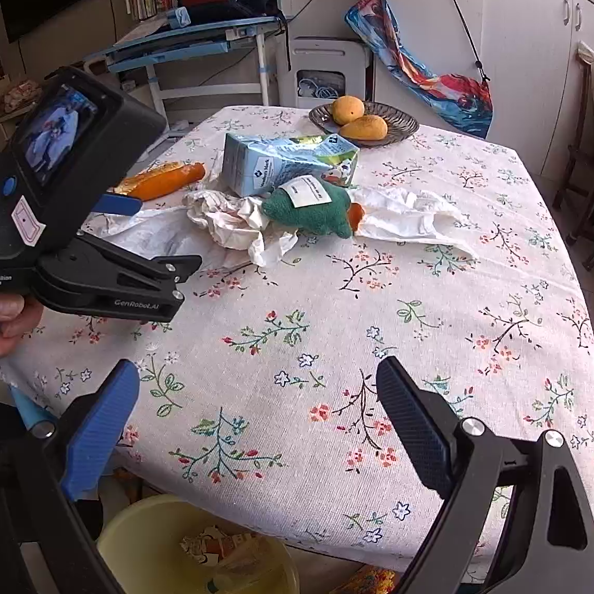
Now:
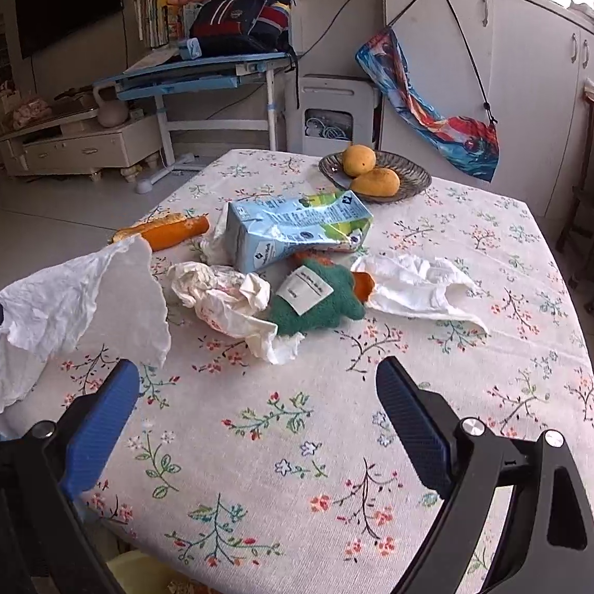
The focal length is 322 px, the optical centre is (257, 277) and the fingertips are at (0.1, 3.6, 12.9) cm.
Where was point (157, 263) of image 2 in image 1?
[157, 208]
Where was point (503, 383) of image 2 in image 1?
[494, 305]
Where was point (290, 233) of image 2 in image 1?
[285, 156]
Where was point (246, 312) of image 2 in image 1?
[246, 228]
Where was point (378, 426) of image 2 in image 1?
[372, 339]
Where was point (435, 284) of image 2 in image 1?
[422, 212]
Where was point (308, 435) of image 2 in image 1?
[305, 348]
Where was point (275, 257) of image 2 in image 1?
[273, 177]
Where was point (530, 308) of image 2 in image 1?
[519, 241]
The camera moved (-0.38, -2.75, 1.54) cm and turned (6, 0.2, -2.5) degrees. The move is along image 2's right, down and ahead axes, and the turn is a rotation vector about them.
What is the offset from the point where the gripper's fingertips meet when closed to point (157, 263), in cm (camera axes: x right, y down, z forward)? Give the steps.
In image 1: (157, 208)
Lens distortion: too large to triangulate
Estimated depth ≈ 29.6 cm
Right of the camera ≈ -9.5 cm
Down from the camera ≈ -1.4 cm
Offset = (right, down, depth) - fingertips = (-9.5, -1.4, 29.6) - (0.1, 3.6, 12.9) = (-9.6, -5.0, 16.7) cm
If I closed now, would that point be between the fingertips? no
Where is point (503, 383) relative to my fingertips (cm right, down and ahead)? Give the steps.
In image 1: (494, 305)
Lens distortion: too large to triangulate
Estimated depth ≈ 16.7 cm
Right of the camera ≈ 17.2 cm
Down from the camera ≈ 7.4 cm
Offset = (right, down, depth) - fingertips = (17.2, 7.4, 16.7) - (0.1, 3.6, 12.9) = (17.1, 3.8, 3.8) cm
If I closed now, would that point be between the fingertips? no
